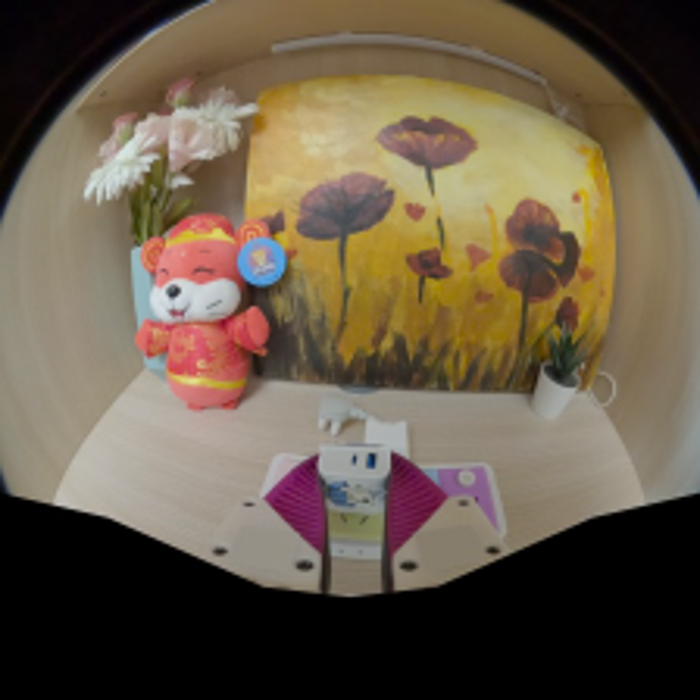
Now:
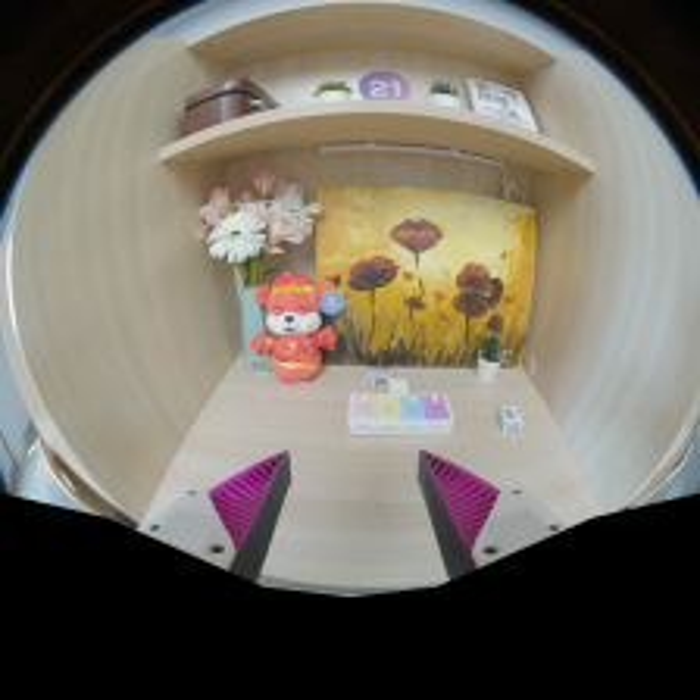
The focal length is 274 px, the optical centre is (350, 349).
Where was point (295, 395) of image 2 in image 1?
[197, 434]
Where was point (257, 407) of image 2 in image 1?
[141, 447]
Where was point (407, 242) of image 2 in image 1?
[412, 151]
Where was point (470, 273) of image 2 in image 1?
[529, 217]
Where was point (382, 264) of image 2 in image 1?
[363, 187]
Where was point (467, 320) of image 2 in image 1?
[524, 304]
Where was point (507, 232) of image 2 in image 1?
[575, 164]
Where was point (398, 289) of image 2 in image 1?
[395, 235]
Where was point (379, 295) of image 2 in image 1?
[355, 247]
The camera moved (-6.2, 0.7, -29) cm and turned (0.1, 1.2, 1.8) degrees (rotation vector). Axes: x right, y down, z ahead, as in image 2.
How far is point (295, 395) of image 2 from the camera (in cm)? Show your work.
Same point in image 1: (197, 434)
Lens distortion: too large to triangulate
Depth by eye ≈ 55.0 cm
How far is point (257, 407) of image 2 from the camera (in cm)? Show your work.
Same point in image 1: (141, 447)
Lens distortion: too large to triangulate
Depth by eye ≈ 51.8 cm
